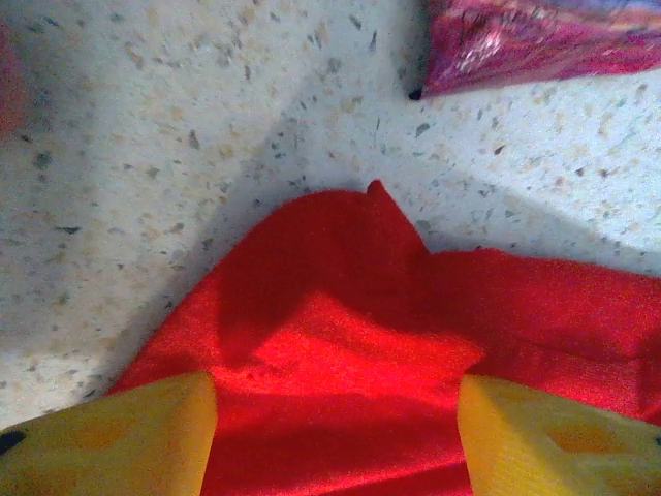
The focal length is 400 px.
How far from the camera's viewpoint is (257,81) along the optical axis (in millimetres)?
96

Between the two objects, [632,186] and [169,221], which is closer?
[169,221]

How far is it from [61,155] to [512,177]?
11.6 centimetres

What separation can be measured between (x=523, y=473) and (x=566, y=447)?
0.01 m

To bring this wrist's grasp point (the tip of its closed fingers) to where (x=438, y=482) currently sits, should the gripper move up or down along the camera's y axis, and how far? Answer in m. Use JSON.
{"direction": "down", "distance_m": 0.034}

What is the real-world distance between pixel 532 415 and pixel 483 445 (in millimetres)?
14

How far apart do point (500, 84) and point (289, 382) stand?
0.10 metres

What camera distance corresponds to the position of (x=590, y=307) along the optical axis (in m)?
0.12

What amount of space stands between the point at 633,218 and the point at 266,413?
0.12 metres

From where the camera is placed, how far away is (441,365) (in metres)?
0.11

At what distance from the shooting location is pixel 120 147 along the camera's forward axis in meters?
0.09

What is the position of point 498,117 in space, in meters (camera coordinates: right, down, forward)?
(0.046, -0.036, 0.109)

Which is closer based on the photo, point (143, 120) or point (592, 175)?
point (143, 120)

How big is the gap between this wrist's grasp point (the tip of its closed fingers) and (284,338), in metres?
0.02

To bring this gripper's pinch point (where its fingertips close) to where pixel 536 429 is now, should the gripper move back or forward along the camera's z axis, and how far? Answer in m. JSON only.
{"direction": "back", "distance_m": 0.028}

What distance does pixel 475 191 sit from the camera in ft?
0.37

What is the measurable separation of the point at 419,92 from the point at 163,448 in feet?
0.32

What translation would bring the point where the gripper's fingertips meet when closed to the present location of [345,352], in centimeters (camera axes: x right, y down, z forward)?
(0.3, -0.7, 1.0)

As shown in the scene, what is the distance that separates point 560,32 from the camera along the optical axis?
0.301ft

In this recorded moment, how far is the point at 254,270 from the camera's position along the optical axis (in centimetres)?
10.2

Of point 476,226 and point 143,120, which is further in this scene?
point 476,226

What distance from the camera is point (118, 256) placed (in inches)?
3.84

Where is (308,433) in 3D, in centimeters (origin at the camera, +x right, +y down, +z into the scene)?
(-0.6, 5.1, 11.1)

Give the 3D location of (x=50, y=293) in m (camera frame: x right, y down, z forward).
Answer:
(-0.068, 0.011, 0.096)

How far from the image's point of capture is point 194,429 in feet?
0.27
